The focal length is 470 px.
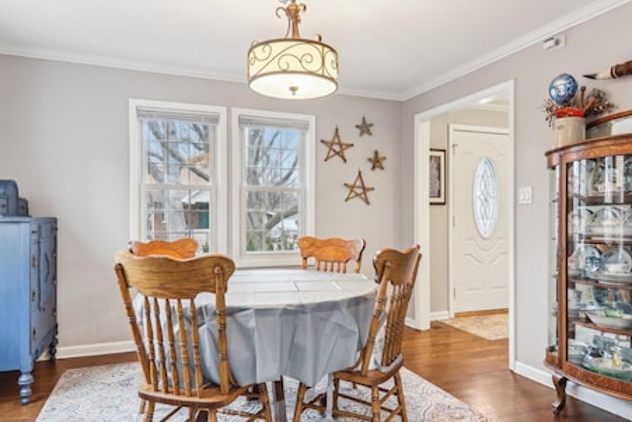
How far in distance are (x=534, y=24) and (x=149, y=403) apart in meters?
3.28

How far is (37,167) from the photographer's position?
3796mm

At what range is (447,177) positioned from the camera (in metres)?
5.28

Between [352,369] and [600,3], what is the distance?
8.61 feet

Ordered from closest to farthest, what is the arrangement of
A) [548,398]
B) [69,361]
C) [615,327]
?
1. [615,327]
2. [548,398]
3. [69,361]

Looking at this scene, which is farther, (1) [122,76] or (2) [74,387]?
(1) [122,76]

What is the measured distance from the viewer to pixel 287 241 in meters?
4.59

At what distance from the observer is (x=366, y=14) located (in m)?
3.10

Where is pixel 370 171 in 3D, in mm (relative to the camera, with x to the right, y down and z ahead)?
(575, -405, 4891)

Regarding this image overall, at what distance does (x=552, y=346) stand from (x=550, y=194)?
3.24 feet

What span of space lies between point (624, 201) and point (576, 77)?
1011 mm

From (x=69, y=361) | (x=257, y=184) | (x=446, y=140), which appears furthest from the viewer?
(x=446, y=140)

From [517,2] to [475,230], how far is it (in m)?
3.02

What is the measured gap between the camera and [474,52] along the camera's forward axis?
148 inches

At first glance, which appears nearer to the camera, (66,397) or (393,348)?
(393,348)

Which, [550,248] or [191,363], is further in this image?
[550,248]

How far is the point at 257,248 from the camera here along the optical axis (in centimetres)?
447

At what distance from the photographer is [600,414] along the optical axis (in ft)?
8.84

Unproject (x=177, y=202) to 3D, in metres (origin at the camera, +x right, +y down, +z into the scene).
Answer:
(-1.24, -0.07, 4.23)

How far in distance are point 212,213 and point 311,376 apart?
8.48 ft

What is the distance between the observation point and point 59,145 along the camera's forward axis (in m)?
3.86

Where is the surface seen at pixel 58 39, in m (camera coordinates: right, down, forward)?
(-1.92, -1.27, 3.60)

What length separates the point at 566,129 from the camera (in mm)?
2834
